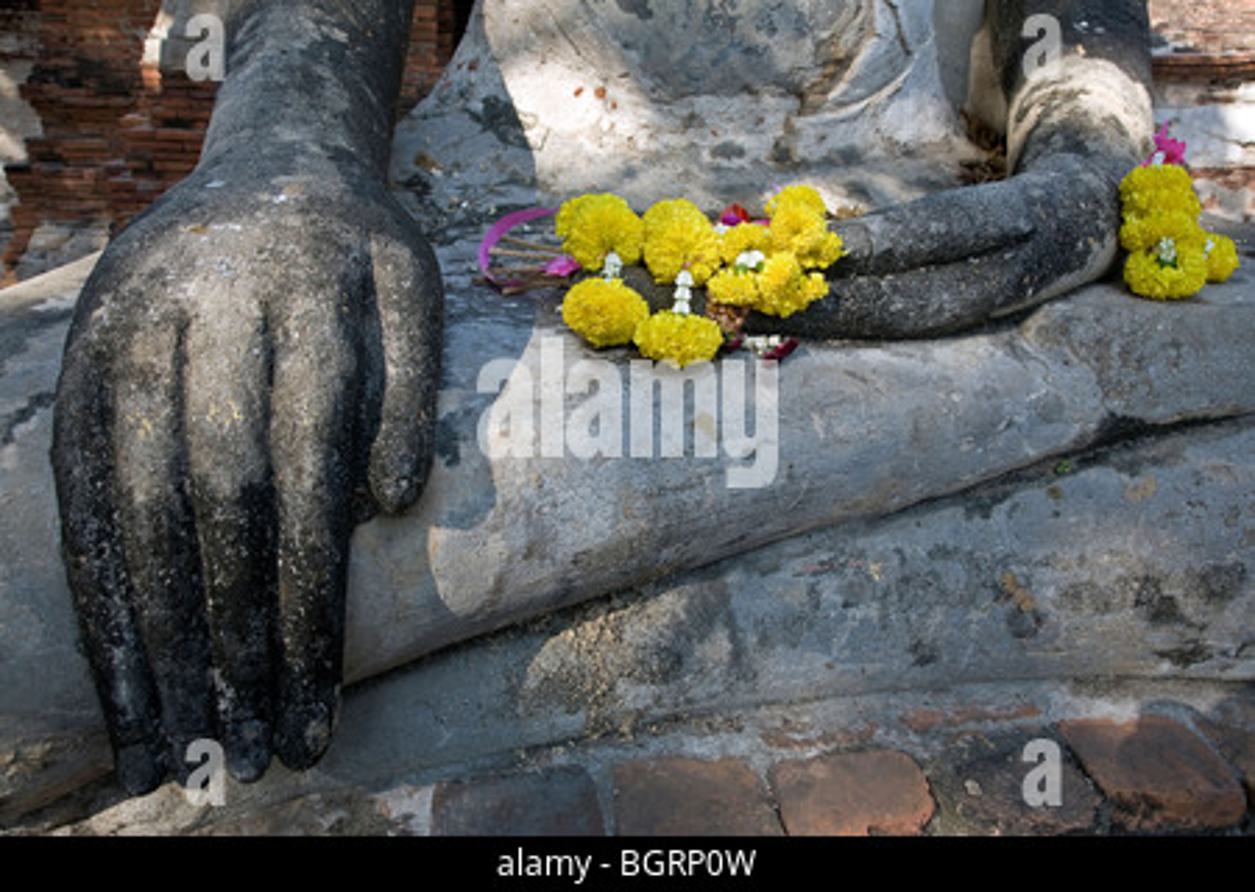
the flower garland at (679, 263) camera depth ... 109 cm
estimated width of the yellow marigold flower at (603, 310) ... 6 cm
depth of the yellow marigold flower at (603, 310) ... 105 cm
